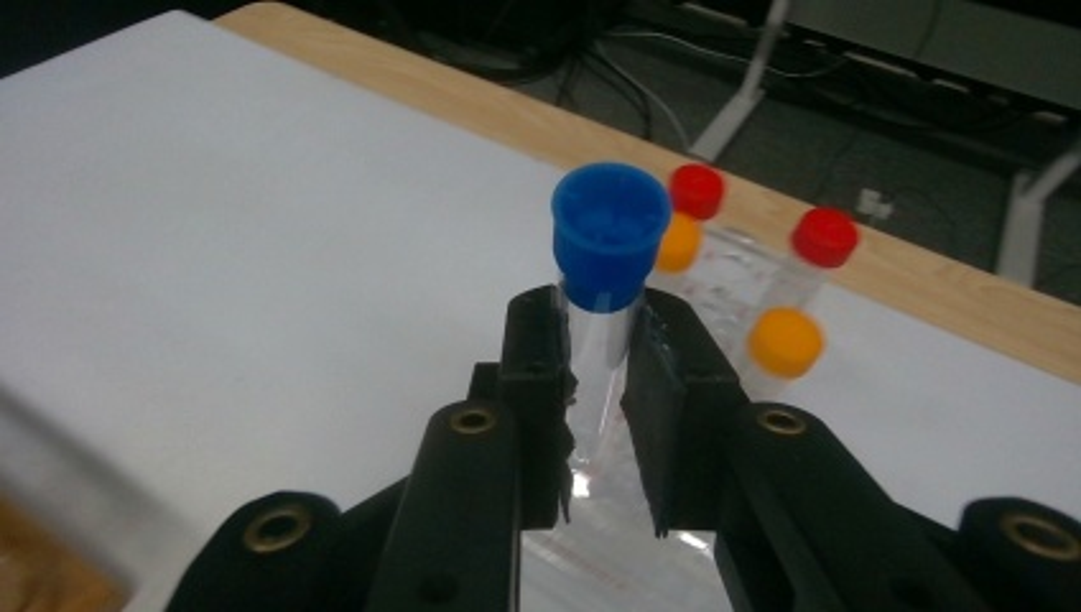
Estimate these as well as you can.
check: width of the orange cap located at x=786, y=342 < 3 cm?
yes
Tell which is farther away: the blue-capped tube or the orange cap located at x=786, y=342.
the orange cap
